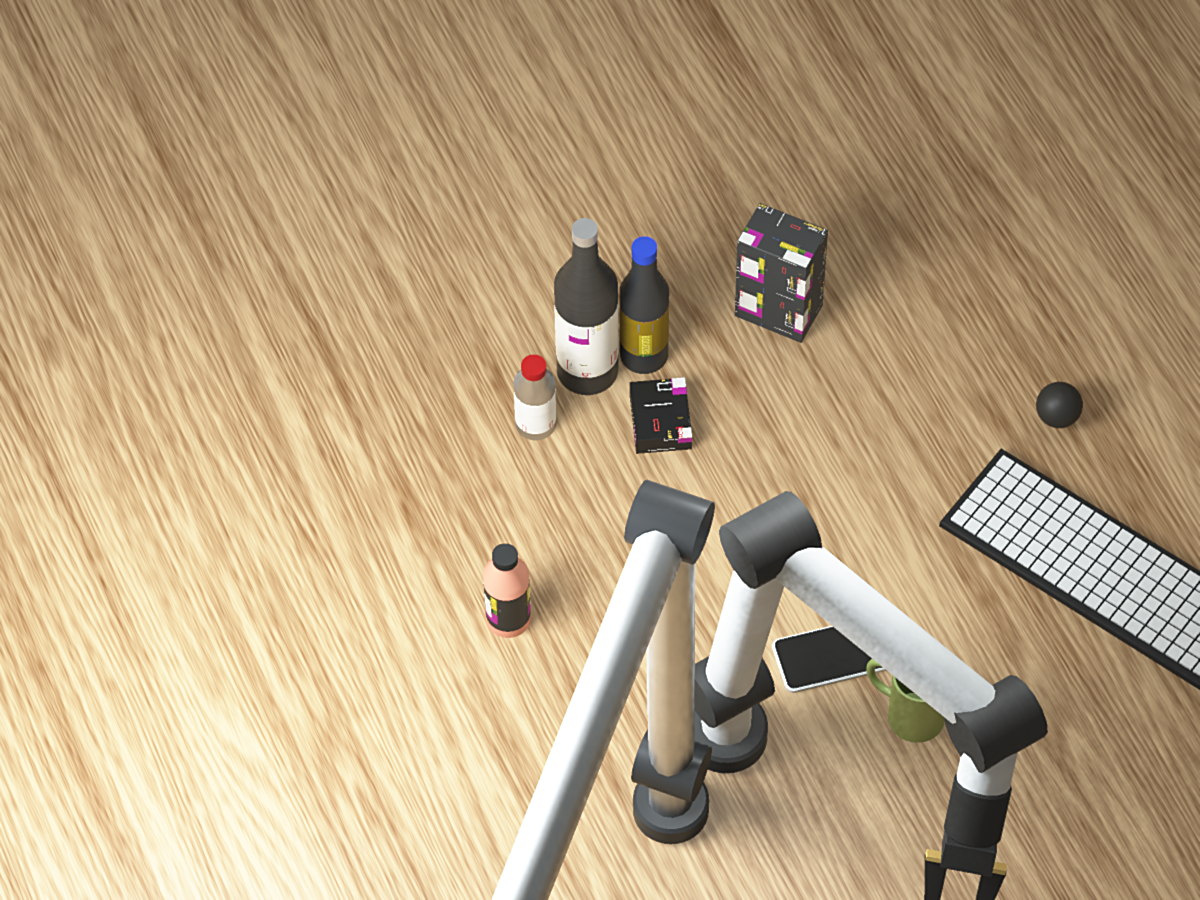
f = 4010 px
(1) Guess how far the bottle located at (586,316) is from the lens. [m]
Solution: Somewhere near 4.74 m.
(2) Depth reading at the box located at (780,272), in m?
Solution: 4.82 m or so.
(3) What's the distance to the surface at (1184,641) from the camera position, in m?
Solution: 4.69 m or so.
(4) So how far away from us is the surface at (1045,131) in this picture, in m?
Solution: Maybe 5.10 m.
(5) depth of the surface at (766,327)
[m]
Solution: It's roughly 4.94 m from the lens.
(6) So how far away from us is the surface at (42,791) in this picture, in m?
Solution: Approximately 4.61 m.
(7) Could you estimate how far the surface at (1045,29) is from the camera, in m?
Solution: 5.18 m from the camera.
